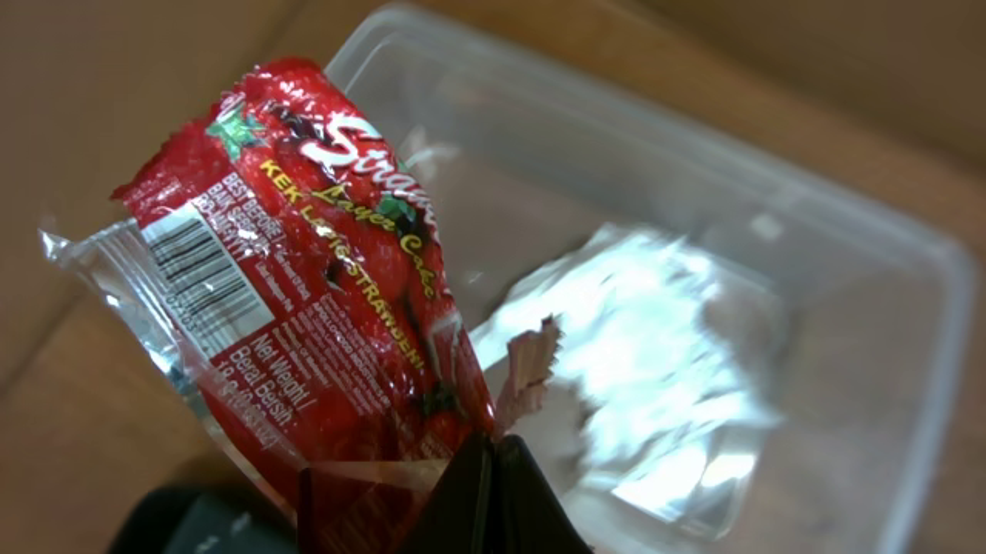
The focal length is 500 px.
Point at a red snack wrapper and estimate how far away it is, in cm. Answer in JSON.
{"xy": [275, 202], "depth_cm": 11.8}
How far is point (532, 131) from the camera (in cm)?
32.1
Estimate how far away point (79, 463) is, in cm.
30.1
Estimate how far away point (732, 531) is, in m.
0.292
